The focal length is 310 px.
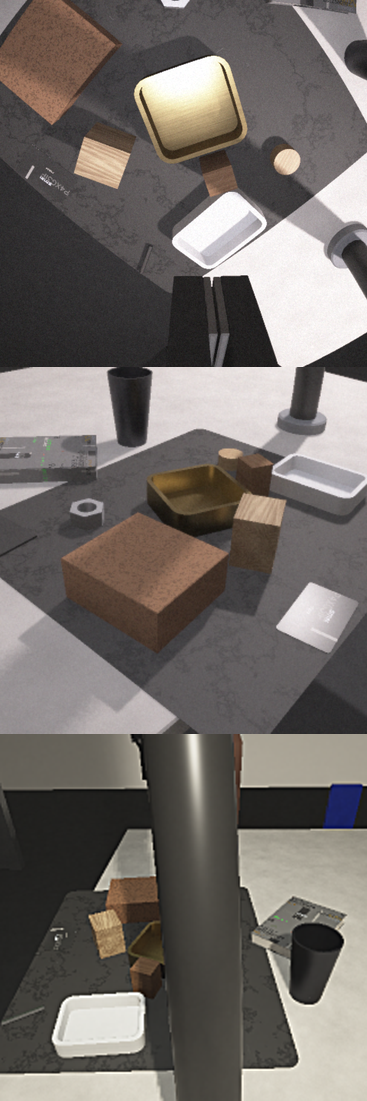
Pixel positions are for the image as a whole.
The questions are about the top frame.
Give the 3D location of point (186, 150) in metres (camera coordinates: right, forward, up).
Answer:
(0.003, 0.388, 0.042)

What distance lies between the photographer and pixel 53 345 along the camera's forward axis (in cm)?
203.1

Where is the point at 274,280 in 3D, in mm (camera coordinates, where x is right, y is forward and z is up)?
(168, 526, -179)

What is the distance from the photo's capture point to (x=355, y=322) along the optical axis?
24.29 inches

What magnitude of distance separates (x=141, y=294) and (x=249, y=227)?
146.7cm

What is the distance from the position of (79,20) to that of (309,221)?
436 millimetres

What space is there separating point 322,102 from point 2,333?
266.6 cm

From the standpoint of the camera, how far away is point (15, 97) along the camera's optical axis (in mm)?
361

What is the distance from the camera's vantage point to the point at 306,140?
0.403m

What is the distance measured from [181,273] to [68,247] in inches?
49.34

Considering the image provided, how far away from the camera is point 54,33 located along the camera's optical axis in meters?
0.284

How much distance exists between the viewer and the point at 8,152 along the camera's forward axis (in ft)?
1.297

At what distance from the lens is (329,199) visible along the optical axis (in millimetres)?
450

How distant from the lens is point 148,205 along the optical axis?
44.2 cm

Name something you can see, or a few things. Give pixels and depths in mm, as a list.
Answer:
- tray (191, 108): 377 mm
- block (218, 173): 363 mm
- box (53, 56): 296 mm
- cylinder (284, 159): 393 mm
